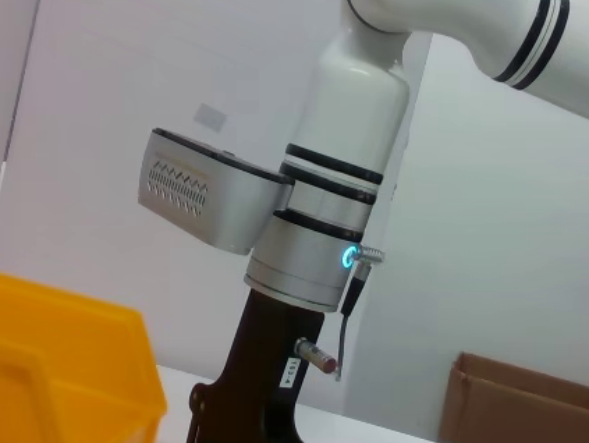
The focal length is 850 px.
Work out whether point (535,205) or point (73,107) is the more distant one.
Point (535,205)

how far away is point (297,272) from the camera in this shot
19 in

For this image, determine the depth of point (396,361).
109 in

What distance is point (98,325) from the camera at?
23 in

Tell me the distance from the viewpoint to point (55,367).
23 in

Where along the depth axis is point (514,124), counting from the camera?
105 in

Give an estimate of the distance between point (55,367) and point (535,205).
91 in

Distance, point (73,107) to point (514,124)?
79 in

